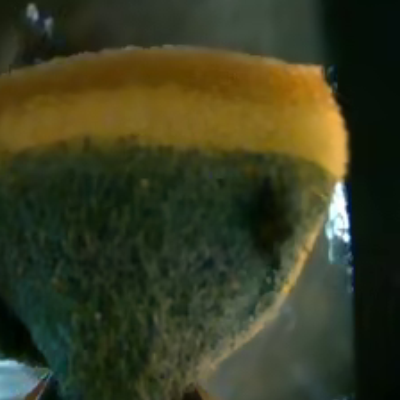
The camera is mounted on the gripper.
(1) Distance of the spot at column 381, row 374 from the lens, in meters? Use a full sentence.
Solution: The estimated depth of the spot at column 381, row 374 from the camera is 0.226 m.
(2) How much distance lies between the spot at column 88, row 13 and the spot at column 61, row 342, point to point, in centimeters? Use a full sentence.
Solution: Measured point to point, the spot at column 88, row 13 and the spot at column 61, row 342 are 10.2 cm apart.
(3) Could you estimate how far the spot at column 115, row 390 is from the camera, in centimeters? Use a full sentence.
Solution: The distance from the camera to the spot at column 115, row 390 is 6.6 cm.
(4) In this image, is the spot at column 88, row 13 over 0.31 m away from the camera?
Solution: no
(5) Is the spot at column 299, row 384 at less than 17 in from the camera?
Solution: yes
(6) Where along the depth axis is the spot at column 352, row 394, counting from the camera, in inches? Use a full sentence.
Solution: The spot at column 352, row 394 has a depth from the camera of 9.5 in.
